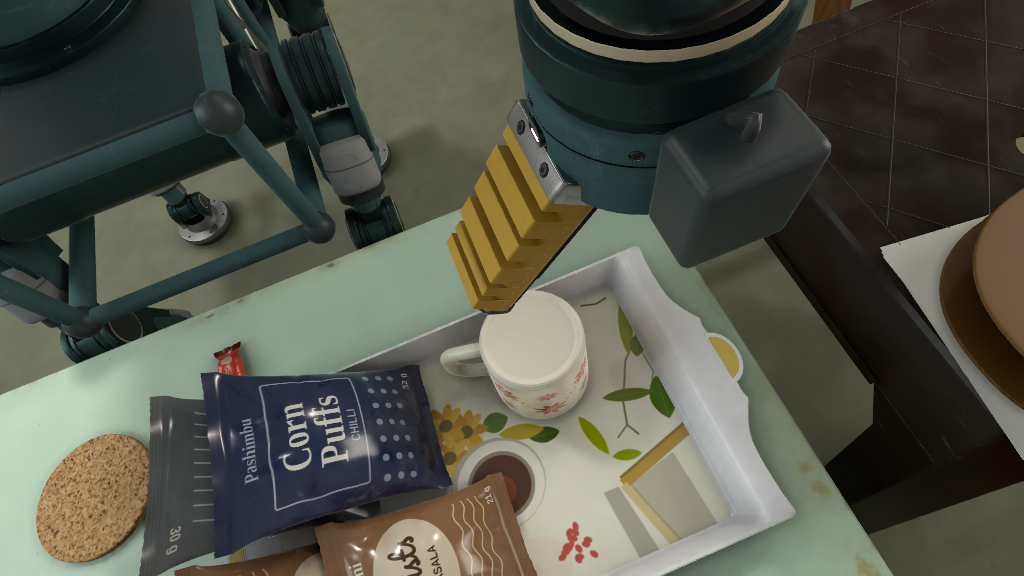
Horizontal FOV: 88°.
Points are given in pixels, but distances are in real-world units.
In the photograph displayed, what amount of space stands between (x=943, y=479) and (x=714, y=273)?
49.3 cm

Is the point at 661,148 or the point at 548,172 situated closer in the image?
the point at 661,148

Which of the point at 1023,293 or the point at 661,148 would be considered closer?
the point at 661,148

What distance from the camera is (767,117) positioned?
0.396ft

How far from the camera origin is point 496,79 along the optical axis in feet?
3.486

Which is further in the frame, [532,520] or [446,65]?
[446,65]

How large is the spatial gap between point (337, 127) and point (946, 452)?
0.579 m

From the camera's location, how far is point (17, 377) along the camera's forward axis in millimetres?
912

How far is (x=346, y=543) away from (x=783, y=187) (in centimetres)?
35.2

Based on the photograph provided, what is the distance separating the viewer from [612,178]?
0.147 meters

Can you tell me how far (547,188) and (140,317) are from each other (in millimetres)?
708

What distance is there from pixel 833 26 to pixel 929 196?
0.169m

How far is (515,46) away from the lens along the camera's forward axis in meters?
1.095

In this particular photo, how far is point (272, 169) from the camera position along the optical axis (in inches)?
18.69

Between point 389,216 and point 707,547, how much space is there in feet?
1.555

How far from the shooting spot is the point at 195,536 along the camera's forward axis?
13.49 inches

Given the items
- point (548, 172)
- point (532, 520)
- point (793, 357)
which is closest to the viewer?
point (548, 172)

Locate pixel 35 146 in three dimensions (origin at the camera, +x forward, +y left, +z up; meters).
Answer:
(0.413, 0.369, 0.110)

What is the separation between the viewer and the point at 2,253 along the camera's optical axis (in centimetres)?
53.5

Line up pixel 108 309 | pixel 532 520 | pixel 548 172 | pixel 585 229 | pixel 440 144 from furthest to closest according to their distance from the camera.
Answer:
pixel 440 144, pixel 108 309, pixel 585 229, pixel 532 520, pixel 548 172

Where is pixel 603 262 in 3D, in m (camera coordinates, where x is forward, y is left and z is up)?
(0.442, -0.076, 0.021)

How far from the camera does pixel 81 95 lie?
43.1 centimetres

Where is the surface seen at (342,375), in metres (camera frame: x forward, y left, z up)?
(0.400, 0.127, -0.066)
